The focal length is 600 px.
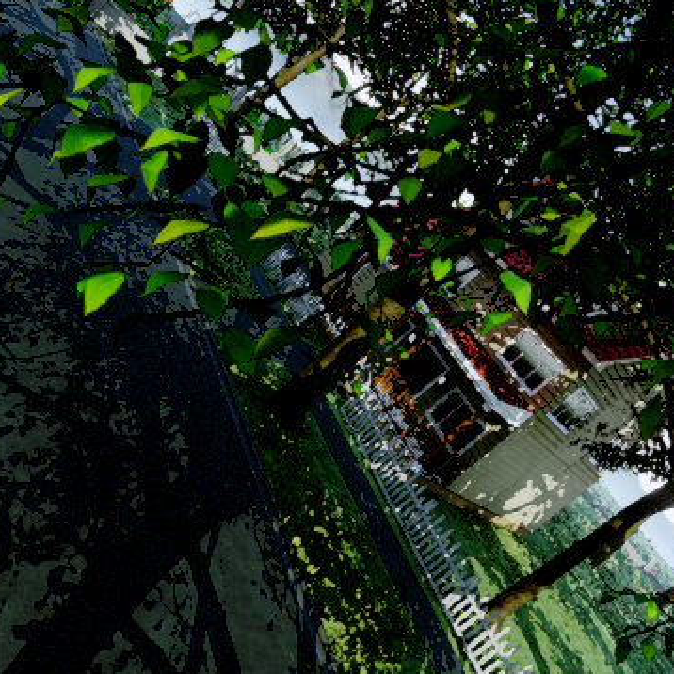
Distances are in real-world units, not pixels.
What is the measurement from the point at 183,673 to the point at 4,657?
1914mm

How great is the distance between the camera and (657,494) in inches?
487

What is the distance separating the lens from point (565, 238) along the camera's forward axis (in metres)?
1.71

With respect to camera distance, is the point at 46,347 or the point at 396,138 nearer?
the point at 396,138

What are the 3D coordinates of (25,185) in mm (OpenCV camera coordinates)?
(-5631, -2833, 12285)

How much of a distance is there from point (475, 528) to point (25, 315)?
14.5 meters

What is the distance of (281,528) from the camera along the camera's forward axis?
1052cm

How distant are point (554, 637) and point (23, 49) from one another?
19724 millimetres

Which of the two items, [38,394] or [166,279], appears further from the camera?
[38,394]

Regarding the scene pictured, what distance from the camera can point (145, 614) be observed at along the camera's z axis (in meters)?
7.10

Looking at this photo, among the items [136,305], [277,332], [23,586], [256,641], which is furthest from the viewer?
[136,305]

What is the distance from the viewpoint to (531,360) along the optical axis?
17952 millimetres

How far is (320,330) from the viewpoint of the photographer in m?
20.8

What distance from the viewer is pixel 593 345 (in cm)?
1657

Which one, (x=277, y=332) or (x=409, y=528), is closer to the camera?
(x=277, y=332)

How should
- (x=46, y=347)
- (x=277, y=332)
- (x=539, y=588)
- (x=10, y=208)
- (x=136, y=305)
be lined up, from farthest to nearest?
(x=539, y=588)
(x=136, y=305)
(x=10, y=208)
(x=46, y=347)
(x=277, y=332)

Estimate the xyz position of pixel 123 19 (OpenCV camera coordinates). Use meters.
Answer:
(-9.47, -14.63, 29.53)

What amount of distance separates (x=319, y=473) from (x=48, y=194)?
7.68 m

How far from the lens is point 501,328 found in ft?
62.4

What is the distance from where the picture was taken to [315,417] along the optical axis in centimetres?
1512

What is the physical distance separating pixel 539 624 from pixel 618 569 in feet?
81.5

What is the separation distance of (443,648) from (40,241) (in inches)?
411

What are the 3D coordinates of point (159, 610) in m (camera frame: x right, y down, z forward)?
(-1.92, 3.10, 7.28)
